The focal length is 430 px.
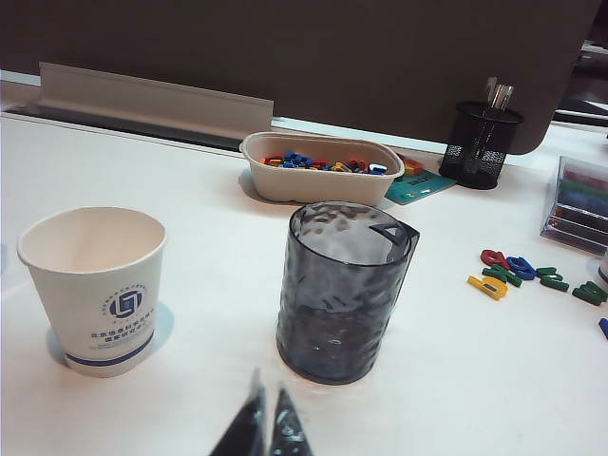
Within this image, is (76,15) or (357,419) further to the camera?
(76,15)

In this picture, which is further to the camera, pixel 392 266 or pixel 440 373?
pixel 440 373

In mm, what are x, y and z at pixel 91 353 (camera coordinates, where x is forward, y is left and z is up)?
(249, 125, -73)

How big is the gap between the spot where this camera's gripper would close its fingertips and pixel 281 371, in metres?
0.197

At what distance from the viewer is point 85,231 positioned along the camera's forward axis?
270 millimetres

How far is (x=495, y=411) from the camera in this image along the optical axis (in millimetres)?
279

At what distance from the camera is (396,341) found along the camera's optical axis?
12.68 inches

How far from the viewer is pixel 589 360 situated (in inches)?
13.04

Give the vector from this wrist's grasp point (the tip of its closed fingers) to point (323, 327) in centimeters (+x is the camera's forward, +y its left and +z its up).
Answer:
(16.1, -1.7, -2.3)

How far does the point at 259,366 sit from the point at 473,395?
14.3 centimetres

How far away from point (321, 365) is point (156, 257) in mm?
120

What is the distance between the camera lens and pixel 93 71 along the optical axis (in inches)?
25.83

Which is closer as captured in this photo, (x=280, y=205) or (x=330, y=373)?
(x=330, y=373)

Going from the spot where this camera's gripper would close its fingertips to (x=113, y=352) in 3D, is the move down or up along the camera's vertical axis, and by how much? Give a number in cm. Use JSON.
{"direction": "down", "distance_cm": 3.6}

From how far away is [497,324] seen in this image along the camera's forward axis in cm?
35.4

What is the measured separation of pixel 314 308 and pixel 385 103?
48.5 centimetres

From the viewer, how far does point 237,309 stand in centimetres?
32.8

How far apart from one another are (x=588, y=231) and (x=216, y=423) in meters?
0.443

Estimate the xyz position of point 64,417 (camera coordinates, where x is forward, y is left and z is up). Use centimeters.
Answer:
(23.7, 13.4, -10.4)

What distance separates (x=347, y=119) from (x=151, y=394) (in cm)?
52.6

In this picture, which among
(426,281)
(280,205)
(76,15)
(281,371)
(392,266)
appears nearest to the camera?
(392,266)

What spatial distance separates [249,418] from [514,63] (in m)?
0.663

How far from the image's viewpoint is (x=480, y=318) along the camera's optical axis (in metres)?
0.358

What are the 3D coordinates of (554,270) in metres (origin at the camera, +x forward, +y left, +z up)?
(0.427, -0.241, -0.043)

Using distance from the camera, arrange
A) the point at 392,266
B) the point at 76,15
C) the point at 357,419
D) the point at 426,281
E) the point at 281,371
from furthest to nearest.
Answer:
1. the point at 76,15
2. the point at 426,281
3. the point at 281,371
4. the point at 357,419
5. the point at 392,266

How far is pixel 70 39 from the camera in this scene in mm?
671

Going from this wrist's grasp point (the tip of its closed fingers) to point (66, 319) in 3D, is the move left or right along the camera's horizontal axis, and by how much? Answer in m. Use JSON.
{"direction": "left", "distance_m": 0.122}
